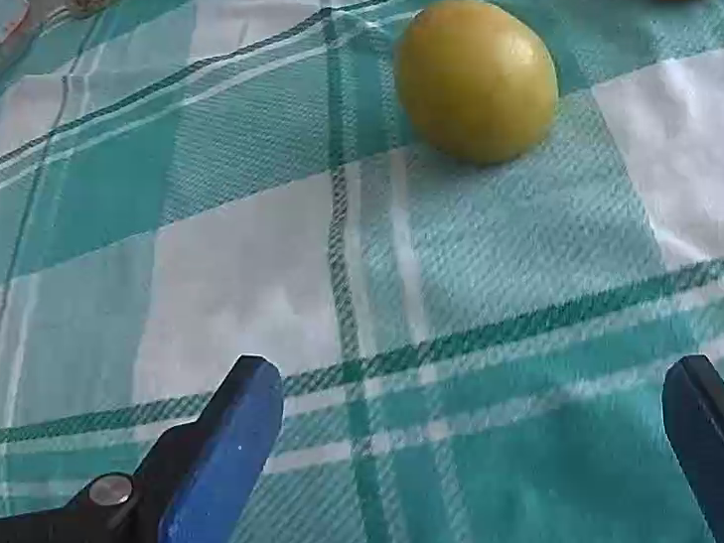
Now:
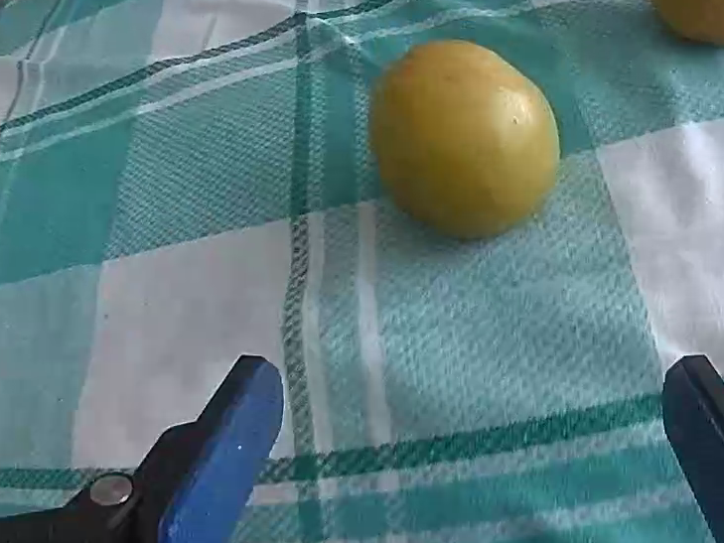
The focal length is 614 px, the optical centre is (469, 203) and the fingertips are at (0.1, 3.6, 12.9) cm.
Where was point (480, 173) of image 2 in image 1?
[493, 108]
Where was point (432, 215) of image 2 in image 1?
[452, 149]
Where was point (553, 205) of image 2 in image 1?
[557, 133]
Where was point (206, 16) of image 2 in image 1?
[238, 21]
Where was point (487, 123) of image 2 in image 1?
[496, 64]
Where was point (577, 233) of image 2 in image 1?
[579, 152]
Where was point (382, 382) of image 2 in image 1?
[418, 288]
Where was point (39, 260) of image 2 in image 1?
[97, 236]
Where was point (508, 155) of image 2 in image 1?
[516, 89]
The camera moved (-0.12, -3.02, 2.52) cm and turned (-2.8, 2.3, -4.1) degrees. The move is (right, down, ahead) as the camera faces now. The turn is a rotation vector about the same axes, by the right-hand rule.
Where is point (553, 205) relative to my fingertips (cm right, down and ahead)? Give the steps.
Same point in image 1: (557, 133)
Lens distortion: small
Without the rotation = (557, 133) rotated by (2.8, -2.3, 4.1) degrees = (538, 108)
Disparity in y = 108 − 205 = -97 px
Pixels from centre = 108 − 203 = -95 px
Depth = (focal length × move down − pixels from centre × move ahead) / disparity = (614 × (-3.02) − (-95) × 2.52) / (-97) = (-1854.28 − (-239.4)) / (-97) = -1614.88 / (-97) = 16.6 cm
Right of the camera = (x − centre x) × depth / focal length = (553 − 469) × 16.6 / 614 = 2.3 cm
Down from the camera = (y − centre y) × depth / focal length = (205 − 203) × 16.6 / 614 = 0.1 cm
From the fingertips = (right, down, depth) − fingertips = (2.3, 0.1, 16.6) − (0.1, 3.6, 12.9) = (2.2, -3.5, 3.7) cm
Is that point where the fingertips would close? no
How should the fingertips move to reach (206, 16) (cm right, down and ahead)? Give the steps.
Same point in image 1: (238, 21)
Lens distortion: large, but it mostly cancels out here
Without the rotation = (238, 21) rotated by (2.8, -2.3, 4.1) degrees = (221, -33)
Disparity in y = -33 − 16 = -49 px
Pixels from centre = -33 − 203 = -236 px
Depth = (focal length × move down − pixels from centre × move ahead) / disparity = (614 × (-3.02) − (-236) × 2.52) / (-49) = (-1854.28 − (-594.72)) / (-49) = -1259.56 / (-49) = 25.7 cm
Right of the camera ≈ -12.2 cm
Down from the camera ≈ -8.7 cm
From the fingertips = (right, down, depth) − fingertips = (-12.2, -8.7, 25.7) − (0.1, 3.6, 12.9) = (-12.3, -12.3, 12.8) cm
Is that point where the fingertips would close? no
